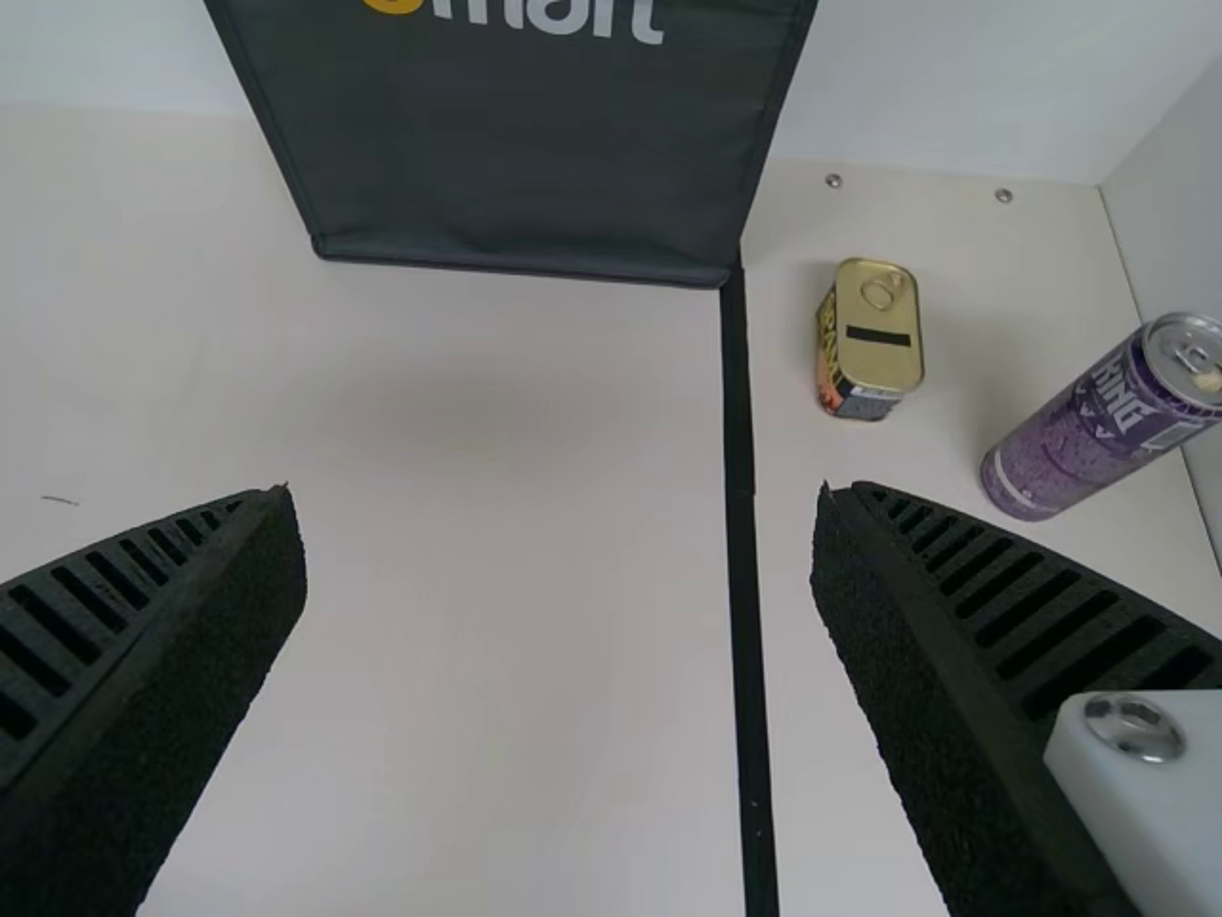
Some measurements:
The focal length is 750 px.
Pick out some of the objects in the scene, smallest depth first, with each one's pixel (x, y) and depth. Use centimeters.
- purple drink can: [1158, 388]; 35.5 cm
- black fabric bag: [615, 140]; 43.4 cm
- rectangular tin can: [869, 356]; 47.3 cm

